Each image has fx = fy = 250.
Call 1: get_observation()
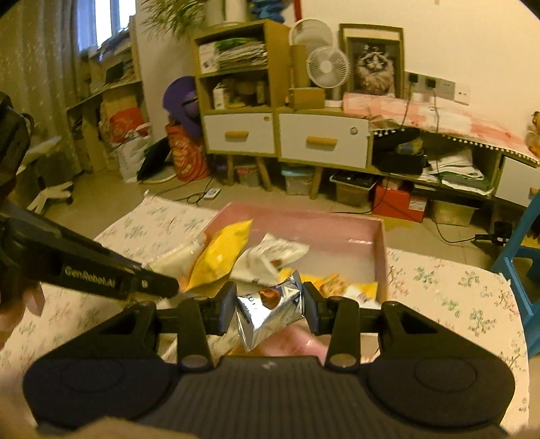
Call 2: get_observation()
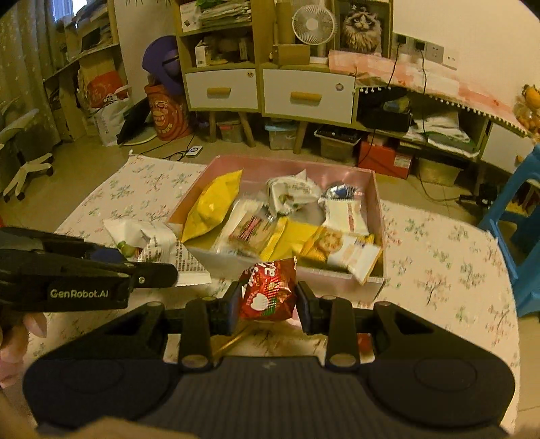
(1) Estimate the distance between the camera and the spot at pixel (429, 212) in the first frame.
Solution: 91.9 centimeters
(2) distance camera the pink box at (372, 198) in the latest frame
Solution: 32.9 centimeters
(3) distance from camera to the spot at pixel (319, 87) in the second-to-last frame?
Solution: 93.7 centimeters
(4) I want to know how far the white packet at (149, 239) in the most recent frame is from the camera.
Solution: 17.3 centimeters
